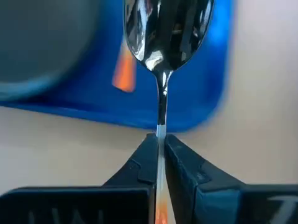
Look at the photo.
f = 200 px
[request] Is the spoon at (167, 28) more distant from the camera than 200 millimeters?
[reply] Nope
[request] Please tell me the depth of the spot at (182, 119) as seen from the camera. No need to be exact. Reply in plain English.
[reply] The depth is 262 millimeters.
[request] What's the distance from my viewpoint to the spot at (114, 117)? No need to be exact. Reply in plain English.
[reply] The depth is 264 millimeters.
[request] How far back from the lens is the spot at (94, 115)? No need to be exact. Reply in plain English.
[reply] Depth: 265 millimeters.
[request] Find the real distance, not the image one, between the spot at (114, 117) and the spoon at (167, 28). No need to be exact. Reply in plain English.
[reply] It comes to 181 millimeters.
